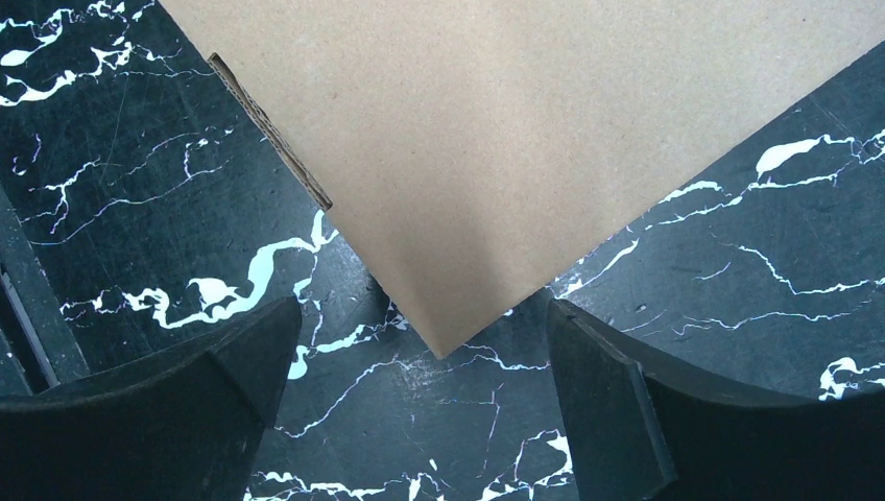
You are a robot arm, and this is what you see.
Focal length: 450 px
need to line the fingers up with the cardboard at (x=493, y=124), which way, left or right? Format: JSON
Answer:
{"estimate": "right"}
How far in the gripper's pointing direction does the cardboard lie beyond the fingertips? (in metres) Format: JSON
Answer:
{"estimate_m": 0.035}
